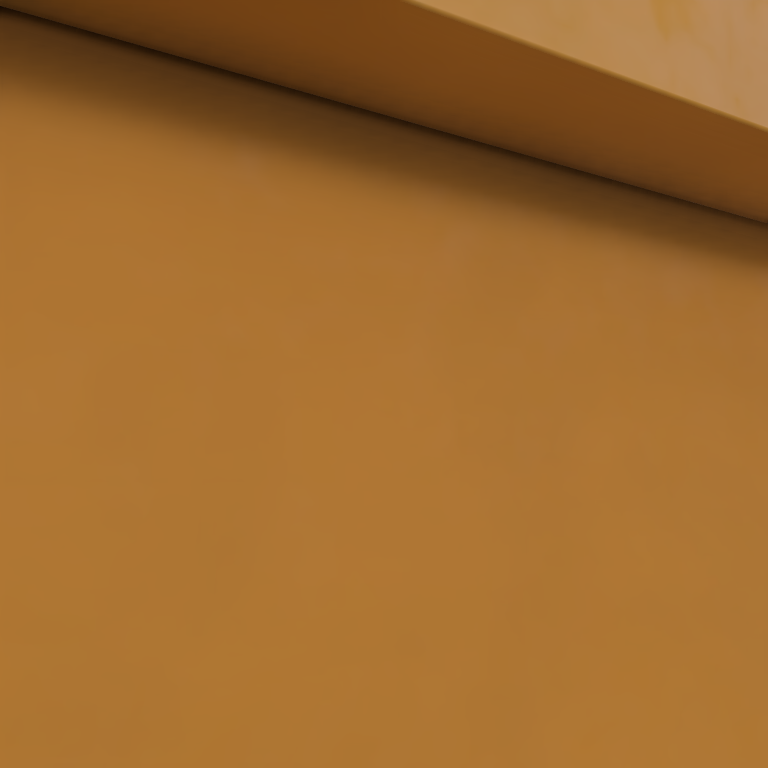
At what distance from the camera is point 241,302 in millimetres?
347

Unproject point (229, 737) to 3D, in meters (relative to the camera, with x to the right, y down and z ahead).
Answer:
(-0.069, 0.157, 0.325)

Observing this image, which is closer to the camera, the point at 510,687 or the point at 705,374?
the point at 510,687

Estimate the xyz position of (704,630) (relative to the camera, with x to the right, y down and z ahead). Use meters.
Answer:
(0.197, 0.152, 0.451)

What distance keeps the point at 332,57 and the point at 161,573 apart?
9.66 inches

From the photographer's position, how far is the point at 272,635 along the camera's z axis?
0.338 metres

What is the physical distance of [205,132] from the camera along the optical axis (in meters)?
0.348

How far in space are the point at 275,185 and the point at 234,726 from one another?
253 millimetres

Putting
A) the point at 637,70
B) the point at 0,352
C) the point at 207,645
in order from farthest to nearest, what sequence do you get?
1. the point at 637,70
2. the point at 207,645
3. the point at 0,352

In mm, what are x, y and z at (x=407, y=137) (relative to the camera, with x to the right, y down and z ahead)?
(13, -133, 395)

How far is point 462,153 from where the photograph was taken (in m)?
0.410

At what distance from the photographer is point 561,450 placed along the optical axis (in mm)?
418

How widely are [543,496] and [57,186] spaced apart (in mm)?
289

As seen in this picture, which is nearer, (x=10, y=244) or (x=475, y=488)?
(x=10, y=244)

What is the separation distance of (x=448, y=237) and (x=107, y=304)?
18.1 cm

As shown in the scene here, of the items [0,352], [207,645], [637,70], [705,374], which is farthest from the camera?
[705,374]

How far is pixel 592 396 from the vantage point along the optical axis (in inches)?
17.01

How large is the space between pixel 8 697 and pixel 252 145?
26.4cm

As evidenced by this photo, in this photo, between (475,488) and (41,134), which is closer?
(41,134)

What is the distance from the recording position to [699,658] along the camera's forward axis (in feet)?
1.468

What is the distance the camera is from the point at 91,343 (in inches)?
12.47

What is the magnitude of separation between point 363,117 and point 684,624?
350mm

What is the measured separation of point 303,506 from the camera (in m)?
0.350
